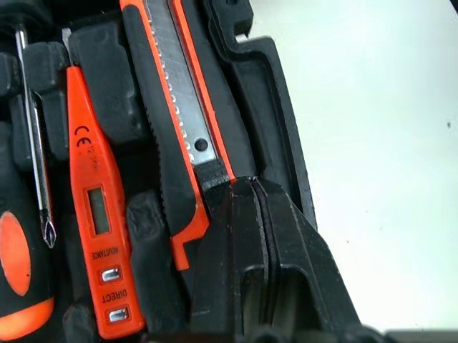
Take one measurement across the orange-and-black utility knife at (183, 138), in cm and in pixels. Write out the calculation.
Physical span ≈ 2.2 cm
Edges: (158, 144), (219, 131)
Span in the image = √((219 − 158)² + (144 − 131)²) = 62 px
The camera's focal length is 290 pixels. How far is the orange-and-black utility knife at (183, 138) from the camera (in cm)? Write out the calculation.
Depth = focal length × physical span / span in the image = 290 × 2.2 / 62 = 10.3 cm
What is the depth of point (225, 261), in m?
0.060
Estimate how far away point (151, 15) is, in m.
0.104
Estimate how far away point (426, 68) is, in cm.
11.8
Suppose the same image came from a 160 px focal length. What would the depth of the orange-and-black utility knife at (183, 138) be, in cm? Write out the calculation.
Depth = focal length × physical span / span in the image = 160 × 2.2 / 62 = 5.7 cm
